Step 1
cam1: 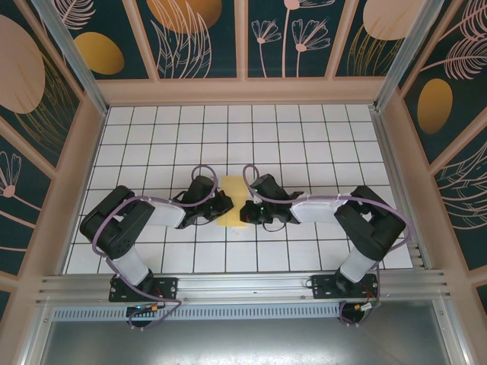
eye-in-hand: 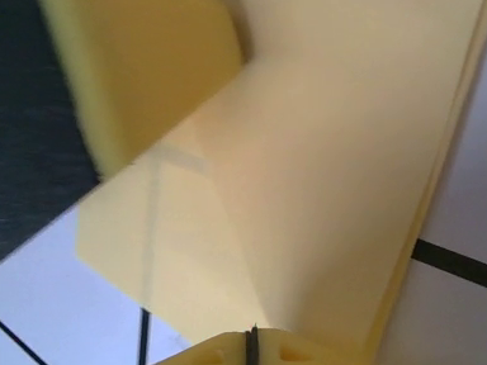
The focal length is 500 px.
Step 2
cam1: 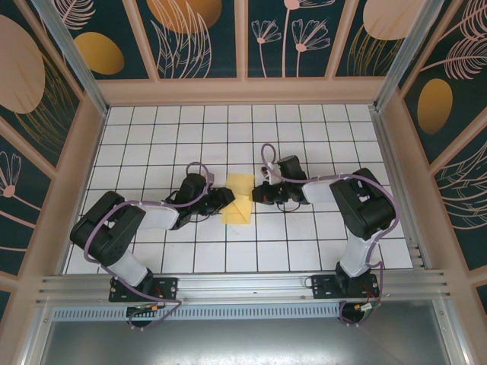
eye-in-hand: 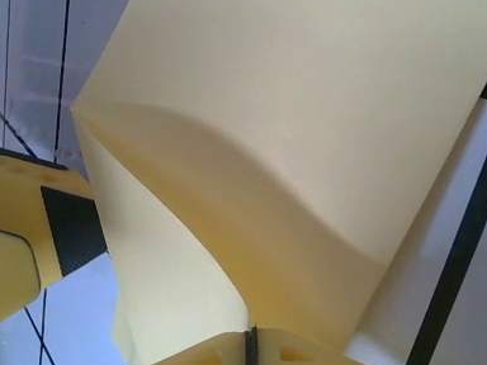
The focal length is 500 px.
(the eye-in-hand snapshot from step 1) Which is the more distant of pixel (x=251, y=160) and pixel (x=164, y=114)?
Probably pixel (x=251, y=160).
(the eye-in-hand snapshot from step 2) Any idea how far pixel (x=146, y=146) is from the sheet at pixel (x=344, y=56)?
Roughly 6.3 centimeters in a straight line.
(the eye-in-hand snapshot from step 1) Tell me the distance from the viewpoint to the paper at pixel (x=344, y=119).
9.4 centimeters or so.
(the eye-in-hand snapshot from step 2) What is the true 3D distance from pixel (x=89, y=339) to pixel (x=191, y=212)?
Best guess: 13.6 centimeters.
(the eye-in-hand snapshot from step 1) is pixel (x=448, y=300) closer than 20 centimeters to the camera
yes
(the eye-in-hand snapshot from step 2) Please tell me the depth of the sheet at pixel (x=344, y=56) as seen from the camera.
That's 10.1 centimeters.
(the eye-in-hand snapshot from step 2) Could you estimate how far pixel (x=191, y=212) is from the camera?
Its depth is about 12.2 centimeters.
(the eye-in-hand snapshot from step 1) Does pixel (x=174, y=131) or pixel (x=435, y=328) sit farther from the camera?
Pixel (x=174, y=131) is the farther one.
